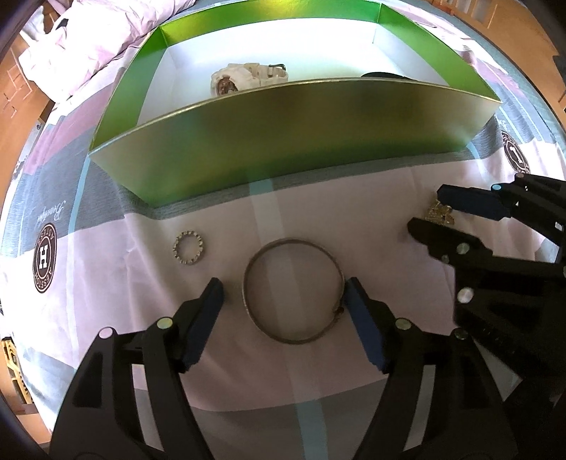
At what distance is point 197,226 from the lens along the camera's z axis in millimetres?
133

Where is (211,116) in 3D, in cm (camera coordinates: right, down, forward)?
(-3.0, -4.6, 8.1)

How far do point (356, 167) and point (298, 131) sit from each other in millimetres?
59

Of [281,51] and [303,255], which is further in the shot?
[281,51]

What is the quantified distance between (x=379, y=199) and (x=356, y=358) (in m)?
0.101

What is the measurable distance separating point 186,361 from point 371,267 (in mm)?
109

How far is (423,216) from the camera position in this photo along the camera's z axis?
130 millimetres

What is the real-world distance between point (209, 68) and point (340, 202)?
0.216 m

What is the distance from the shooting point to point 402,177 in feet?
0.455

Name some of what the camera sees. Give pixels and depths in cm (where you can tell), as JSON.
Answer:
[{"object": "white watch", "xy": [244, 80], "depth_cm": 12.9}, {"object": "bed sheet", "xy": [354, 212], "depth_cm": 13.2}, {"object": "green box", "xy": [290, 142], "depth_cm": 11.0}, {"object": "toothed ring", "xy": [189, 248]}, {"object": "metal bangle", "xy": [293, 290]}]

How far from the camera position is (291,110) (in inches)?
3.49

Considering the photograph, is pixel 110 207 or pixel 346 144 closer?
pixel 346 144

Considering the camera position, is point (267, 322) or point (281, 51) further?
point (281, 51)

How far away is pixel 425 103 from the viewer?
8.9cm

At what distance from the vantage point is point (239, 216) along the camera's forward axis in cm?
13.4

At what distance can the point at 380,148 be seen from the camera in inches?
5.15

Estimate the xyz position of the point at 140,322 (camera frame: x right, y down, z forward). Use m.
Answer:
(-0.095, 0.065, 0.112)

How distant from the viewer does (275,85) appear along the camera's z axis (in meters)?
0.074
